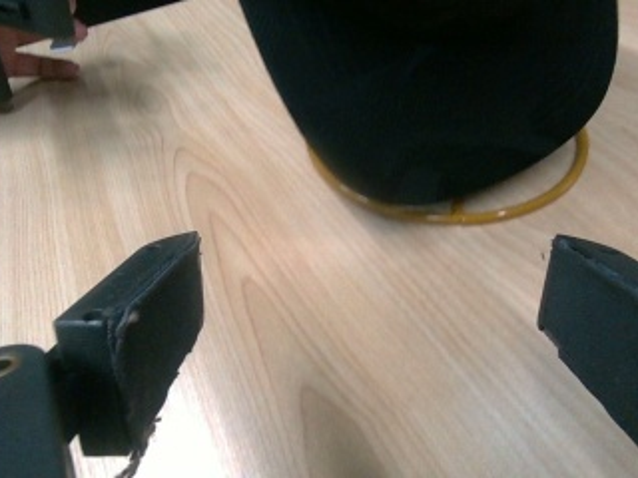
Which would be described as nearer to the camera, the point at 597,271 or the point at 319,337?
the point at 597,271

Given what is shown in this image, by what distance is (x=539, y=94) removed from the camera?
0.191 metres

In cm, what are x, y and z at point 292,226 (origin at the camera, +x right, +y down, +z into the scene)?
(-1.3, -0.6, 21.8)

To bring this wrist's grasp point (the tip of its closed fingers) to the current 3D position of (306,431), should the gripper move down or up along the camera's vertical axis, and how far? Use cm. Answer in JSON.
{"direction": "down", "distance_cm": 6.1}

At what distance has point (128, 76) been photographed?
0.346 metres

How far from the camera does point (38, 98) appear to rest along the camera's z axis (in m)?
0.336

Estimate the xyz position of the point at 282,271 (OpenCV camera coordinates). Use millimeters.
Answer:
(-17, 15, 199)

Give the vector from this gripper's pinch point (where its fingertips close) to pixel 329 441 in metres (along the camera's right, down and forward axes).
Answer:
(-0.007, 0.063, 0.036)

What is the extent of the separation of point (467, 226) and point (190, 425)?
14.6cm

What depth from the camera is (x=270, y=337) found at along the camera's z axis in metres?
0.177

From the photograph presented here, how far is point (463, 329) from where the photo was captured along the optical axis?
0.171 metres

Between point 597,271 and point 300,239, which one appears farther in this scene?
point 300,239

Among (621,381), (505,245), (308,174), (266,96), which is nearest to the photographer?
(621,381)

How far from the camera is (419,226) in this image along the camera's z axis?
0.210m

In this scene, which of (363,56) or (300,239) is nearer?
(363,56)

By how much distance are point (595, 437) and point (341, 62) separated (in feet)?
0.513

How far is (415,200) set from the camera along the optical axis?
0.187 meters

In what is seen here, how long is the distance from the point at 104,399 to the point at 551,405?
0.474 feet

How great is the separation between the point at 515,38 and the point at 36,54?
391mm

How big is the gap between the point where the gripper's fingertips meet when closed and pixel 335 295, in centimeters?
7.8

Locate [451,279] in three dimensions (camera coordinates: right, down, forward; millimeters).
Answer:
(58, 18, 187)

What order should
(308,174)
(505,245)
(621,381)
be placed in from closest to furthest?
1. (621,381)
2. (505,245)
3. (308,174)

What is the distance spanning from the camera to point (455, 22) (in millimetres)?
162

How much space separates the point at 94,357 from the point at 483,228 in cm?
18.0

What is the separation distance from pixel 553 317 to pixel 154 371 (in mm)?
80

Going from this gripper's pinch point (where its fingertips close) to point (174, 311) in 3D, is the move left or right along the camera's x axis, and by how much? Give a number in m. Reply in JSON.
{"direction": "left", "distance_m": 0.039}

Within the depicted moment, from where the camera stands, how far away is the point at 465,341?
0.550 feet
